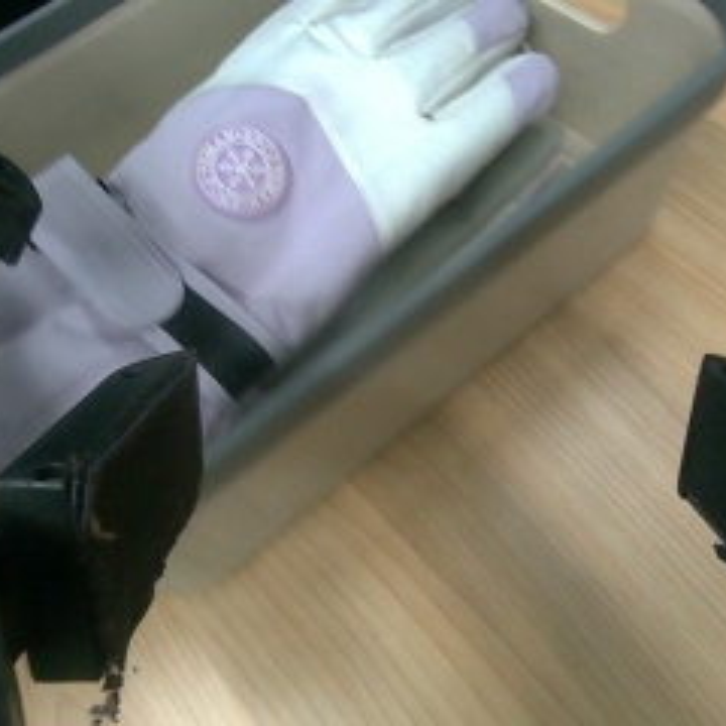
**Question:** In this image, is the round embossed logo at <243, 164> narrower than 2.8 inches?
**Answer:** Yes

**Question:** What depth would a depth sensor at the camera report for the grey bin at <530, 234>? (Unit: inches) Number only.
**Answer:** 6.7

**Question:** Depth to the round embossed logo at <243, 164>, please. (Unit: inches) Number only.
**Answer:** 8.0

